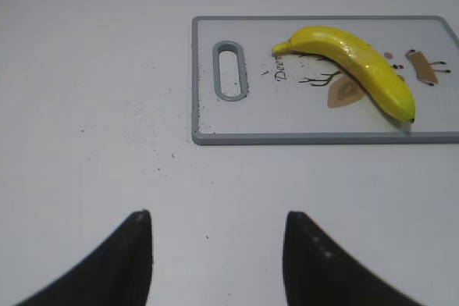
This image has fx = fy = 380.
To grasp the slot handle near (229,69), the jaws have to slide right.
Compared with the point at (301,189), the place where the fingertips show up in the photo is lower.
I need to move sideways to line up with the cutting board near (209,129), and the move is 0.6cm left.
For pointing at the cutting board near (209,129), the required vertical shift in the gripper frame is down.
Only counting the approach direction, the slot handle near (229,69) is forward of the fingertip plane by 39.3cm.
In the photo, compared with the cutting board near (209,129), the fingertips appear lower.
